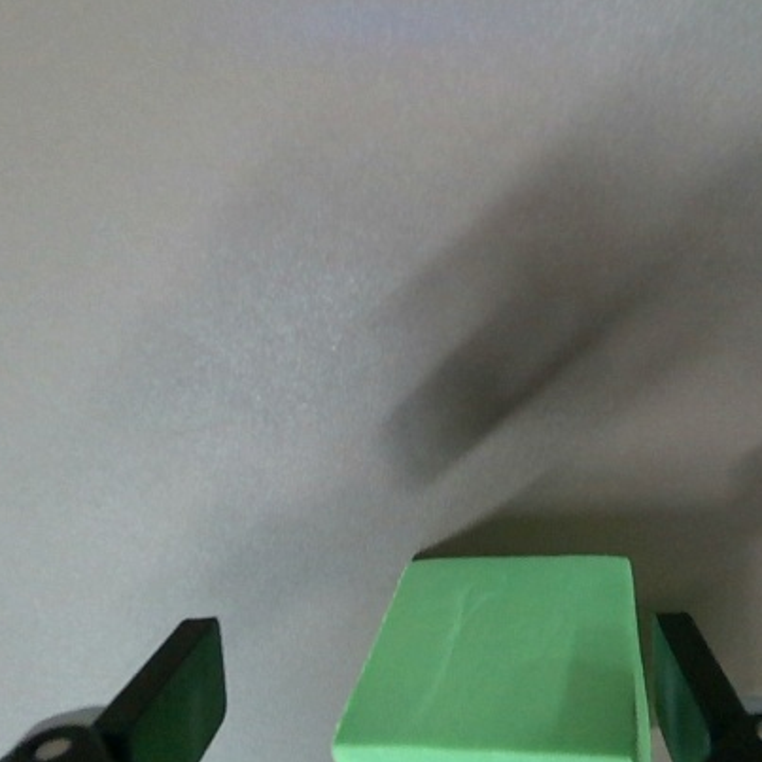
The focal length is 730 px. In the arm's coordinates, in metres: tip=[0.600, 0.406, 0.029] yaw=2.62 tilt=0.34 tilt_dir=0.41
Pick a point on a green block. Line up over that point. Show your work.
Green block: at (503, 675)
Where the gripper would land: (470, 541)
Offset right in the image ≈ 0.016 m
Offset up in the image ≈ -0.004 m
Image right, in the arm's axes = (cos(yaw), sin(yaw)) = (cos(2.62), sin(2.62)) = (-0.867, 0.498)
Image up, in the arm's axes = (-sin(yaw), cos(yaw)) = (-0.498, -0.867)
Move = offset right × image right + offset up × image up = 0.016 × (-0.867, 0.498) + (-0.004) × (-0.498, -0.867) = (-0.012, 0.011) m
Target = tip + move = (0.600, 0.406) + (-0.012, 0.011) = (0.588, 0.417) m
Length of the move = √((-0.012)² + 0.011²) = 0.016 m
Already lined up (within 0.02 m)? 0.016 < 0.02, so yes
